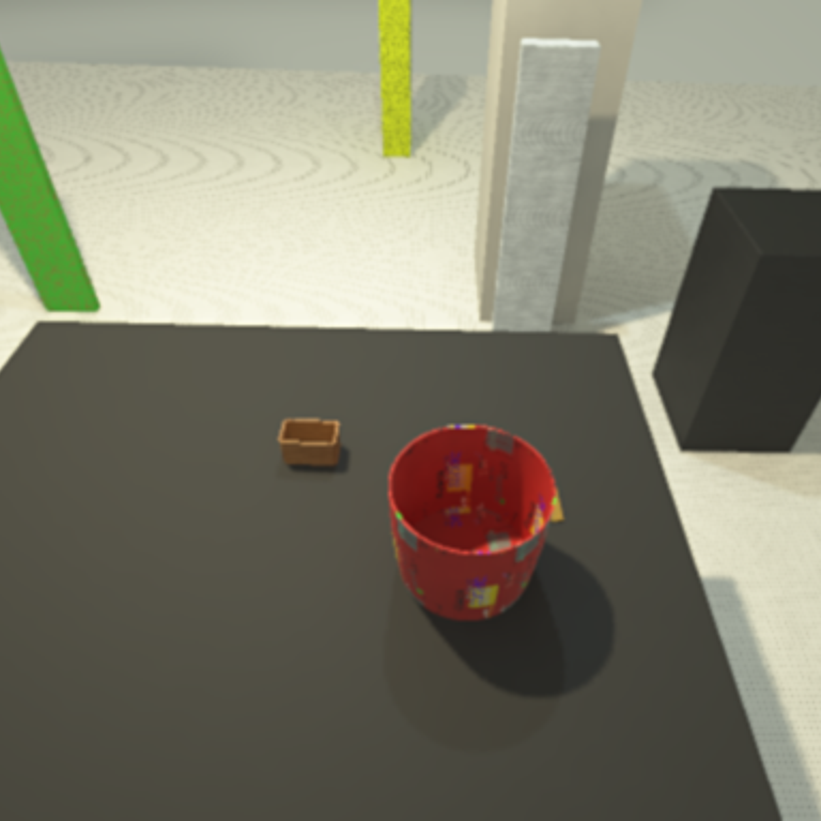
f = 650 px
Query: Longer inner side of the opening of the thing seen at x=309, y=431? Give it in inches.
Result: 3.2
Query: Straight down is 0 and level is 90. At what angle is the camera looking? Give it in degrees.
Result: 47
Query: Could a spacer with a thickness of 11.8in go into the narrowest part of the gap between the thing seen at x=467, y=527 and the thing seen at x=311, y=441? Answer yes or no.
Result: no
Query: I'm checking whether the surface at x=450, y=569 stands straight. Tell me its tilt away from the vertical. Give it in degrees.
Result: 2
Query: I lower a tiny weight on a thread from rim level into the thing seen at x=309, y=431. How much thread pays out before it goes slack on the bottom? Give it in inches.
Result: 1.8
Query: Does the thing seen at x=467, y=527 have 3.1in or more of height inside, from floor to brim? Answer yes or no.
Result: yes
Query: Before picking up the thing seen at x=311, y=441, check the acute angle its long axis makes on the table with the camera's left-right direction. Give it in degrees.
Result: 3
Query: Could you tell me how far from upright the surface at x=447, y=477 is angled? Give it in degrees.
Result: 5
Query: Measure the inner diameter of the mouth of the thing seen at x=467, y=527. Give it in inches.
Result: 7.7
